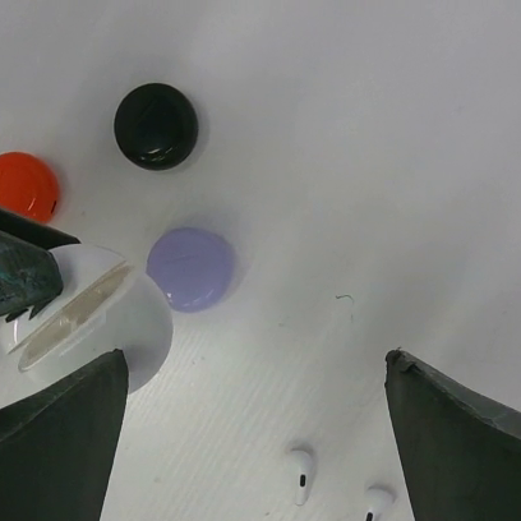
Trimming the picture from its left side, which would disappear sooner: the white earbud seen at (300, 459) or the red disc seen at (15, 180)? The red disc
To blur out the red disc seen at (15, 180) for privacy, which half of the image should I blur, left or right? Left
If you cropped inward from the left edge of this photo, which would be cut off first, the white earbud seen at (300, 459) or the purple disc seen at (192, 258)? The purple disc
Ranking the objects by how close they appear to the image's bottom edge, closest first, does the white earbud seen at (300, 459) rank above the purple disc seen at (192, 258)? Yes
